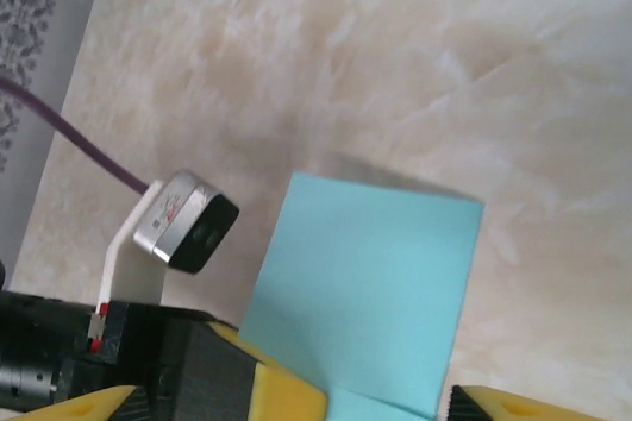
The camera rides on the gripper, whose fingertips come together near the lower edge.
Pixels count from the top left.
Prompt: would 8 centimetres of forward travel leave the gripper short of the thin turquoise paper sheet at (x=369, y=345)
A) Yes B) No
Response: A)

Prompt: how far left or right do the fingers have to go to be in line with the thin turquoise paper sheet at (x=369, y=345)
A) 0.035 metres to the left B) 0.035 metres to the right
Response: B)

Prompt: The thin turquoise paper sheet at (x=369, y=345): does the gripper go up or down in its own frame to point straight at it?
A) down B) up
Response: A)

